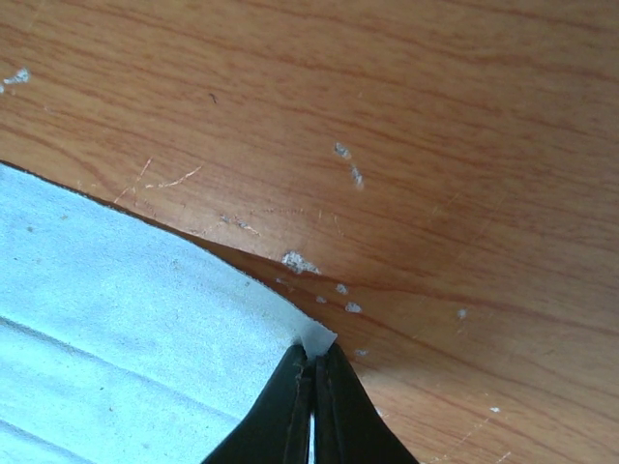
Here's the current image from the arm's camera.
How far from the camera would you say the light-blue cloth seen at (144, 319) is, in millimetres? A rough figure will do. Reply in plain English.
The z-distance from the camera to the light-blue cloth seen at (144, 319) is 103 mm.

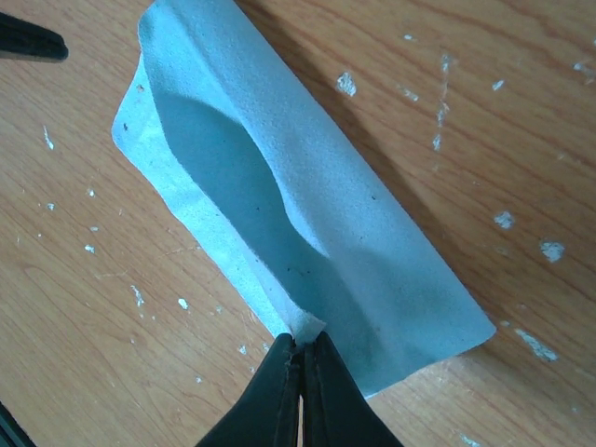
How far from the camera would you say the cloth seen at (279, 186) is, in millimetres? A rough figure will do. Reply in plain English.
The z-distance from the camera to the cloth seen at (279, 186) is 94 mm.

